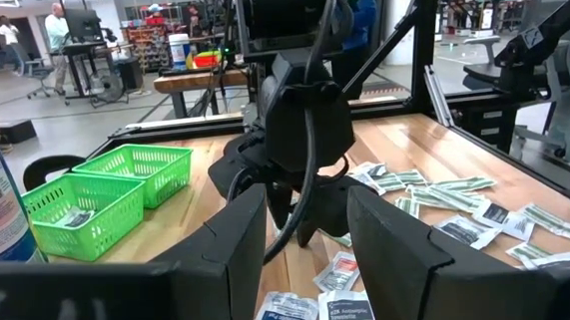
Query: Can you tell me the distance from the gripper's fingers to the green-and-white strip packet seen at 566,229? Give it in inches.
Result: 15.4 in.
Query: What would it take, sideways and vertically, for the arm to point at the white packet seen at 337,277? Give it in inches.
Result: Right by 1.7 in and down by 6.9 in.
Query: How much more forward travel do the fingers need to be level with the white packet seen at 337,277? Give it in inches.
Result: 6.3 in.
